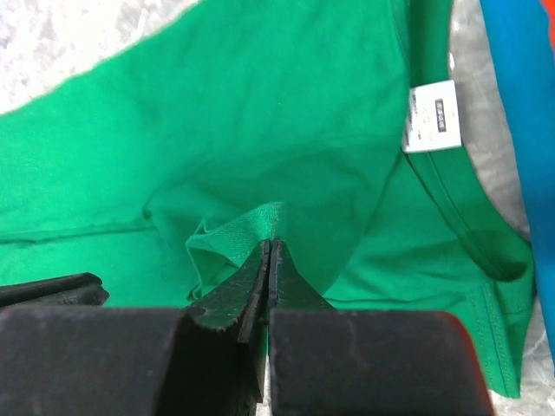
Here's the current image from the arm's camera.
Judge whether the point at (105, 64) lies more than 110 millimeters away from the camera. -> Yes
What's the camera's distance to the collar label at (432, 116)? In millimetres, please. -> Roughly 162 millimeters
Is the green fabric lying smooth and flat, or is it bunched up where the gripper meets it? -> It is bunched up into a raised fold at the gripper's tips.
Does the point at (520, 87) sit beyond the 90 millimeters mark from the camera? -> Yes
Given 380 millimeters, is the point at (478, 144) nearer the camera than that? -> Yes
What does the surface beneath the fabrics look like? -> It has a mottled, speckled pattern in pale grey and white.
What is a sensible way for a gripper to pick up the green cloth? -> Pinch a raised fold gently, then lift slowly.
